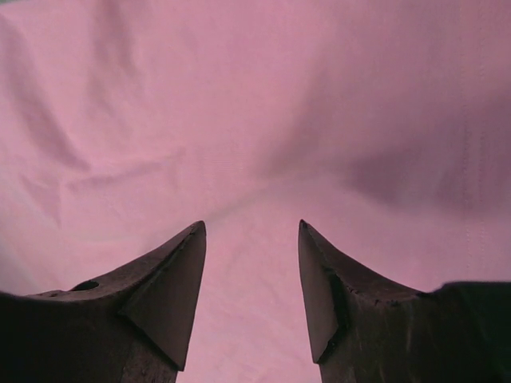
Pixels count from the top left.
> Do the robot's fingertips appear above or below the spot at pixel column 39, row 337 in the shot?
Above.
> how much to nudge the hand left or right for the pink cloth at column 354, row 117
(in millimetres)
51 mm right.
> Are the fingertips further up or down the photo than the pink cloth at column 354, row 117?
Down.
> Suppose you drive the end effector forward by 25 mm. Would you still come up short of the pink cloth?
Yes.
